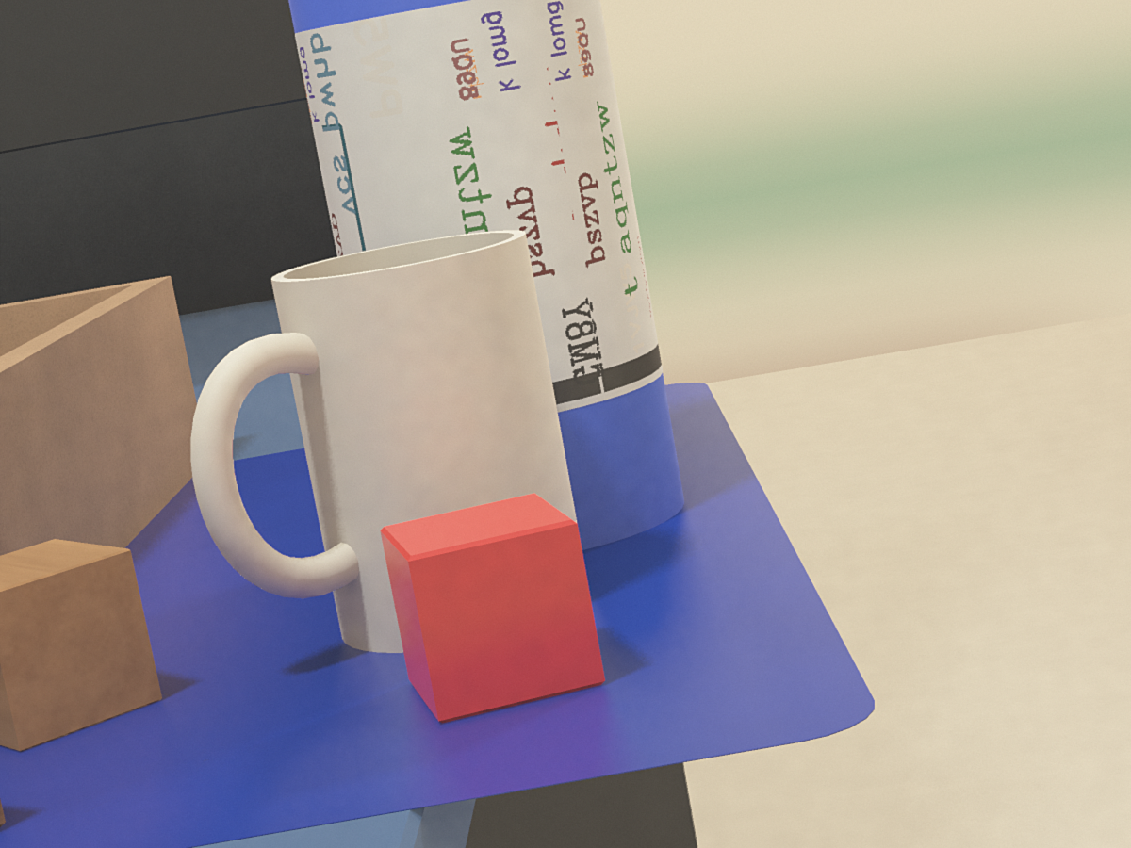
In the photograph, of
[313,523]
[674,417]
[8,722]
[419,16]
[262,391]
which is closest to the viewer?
[8,722]

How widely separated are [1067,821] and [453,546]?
1.836 meters

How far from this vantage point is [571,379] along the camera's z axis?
24.74 inches

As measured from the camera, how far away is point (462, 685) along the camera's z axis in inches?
19.49

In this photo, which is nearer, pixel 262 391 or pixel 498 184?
pixel 498 184

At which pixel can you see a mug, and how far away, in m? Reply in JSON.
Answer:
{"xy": [390, 411], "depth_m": 0.546}

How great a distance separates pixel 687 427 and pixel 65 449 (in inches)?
8.55

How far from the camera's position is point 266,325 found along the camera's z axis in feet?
4.437

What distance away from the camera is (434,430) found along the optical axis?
0.547 meters

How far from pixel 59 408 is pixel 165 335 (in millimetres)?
160

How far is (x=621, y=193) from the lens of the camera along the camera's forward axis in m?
0.642

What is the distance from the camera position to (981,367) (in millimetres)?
4697

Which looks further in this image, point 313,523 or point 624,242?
point 313,523

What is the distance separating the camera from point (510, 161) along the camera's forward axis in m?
0.615

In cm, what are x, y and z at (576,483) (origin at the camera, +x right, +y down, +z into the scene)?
(0.3, 1.7, 63.2)

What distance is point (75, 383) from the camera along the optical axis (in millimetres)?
727

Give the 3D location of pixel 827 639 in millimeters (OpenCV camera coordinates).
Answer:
(59, 48, 508)

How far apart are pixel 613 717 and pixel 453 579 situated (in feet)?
0.152
